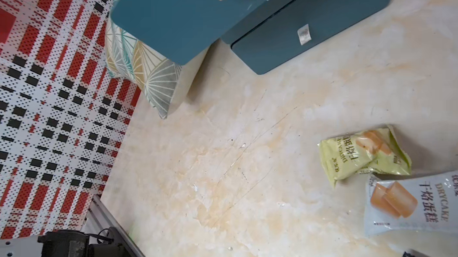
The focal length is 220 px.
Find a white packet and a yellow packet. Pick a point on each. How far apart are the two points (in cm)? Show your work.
White packet: at (445, 202), depth: about 16.9 cm
Yellow packet: at (365, 152), depth: about 20.5 cm
Gap in the image plane: about 5.5 cm
Depth gap = 20.5 - 16.9 = 3.6 cm
Straight-line distance = sqrt(gap in the image plane^2 + depth gap^2) = sqrt(5.5^2 + 3.6^2) = 6.6 cm
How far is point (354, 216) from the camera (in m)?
0.221
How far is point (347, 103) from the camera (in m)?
0.258
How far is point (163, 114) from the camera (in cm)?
38.7
